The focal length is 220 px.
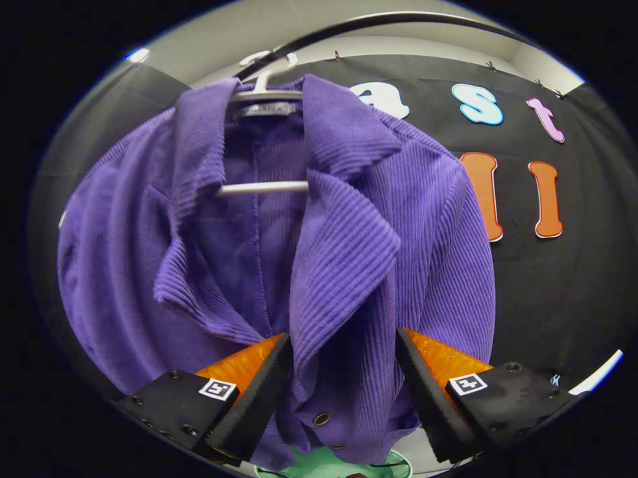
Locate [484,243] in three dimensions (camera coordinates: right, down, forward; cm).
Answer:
(14.7, 0.3, 14.8)

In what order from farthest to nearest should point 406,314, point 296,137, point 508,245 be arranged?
1. point 508,245
2. point 296,137
3. point 406,314

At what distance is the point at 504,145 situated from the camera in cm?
45.2

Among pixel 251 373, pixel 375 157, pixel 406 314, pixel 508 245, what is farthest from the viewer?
pixel 508 245

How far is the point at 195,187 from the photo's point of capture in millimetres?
92

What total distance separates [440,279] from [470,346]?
86 mm

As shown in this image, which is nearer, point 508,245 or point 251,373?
point 251,373

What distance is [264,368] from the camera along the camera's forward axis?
8.9cm

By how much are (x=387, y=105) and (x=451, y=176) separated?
2.192 ft

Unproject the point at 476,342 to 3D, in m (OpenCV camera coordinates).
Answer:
(0.146, 0.111, 0.135)

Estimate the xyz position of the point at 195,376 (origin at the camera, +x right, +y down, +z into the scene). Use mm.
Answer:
(-60, 70, 65)

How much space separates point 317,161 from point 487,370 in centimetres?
15.4

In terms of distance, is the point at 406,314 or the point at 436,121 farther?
the point at 436,121

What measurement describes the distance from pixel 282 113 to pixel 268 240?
0.431 ft

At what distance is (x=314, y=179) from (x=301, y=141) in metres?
0.08

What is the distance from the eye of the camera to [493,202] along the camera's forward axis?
0.47 meters

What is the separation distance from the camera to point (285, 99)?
0.504ft

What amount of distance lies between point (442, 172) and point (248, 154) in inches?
6.73

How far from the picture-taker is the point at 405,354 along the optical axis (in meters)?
0.10

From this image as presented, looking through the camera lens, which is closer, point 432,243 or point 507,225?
point 432,243

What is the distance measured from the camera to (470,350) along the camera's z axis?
134mm

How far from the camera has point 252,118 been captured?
0.513 ft

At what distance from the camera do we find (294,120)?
6.54 inches
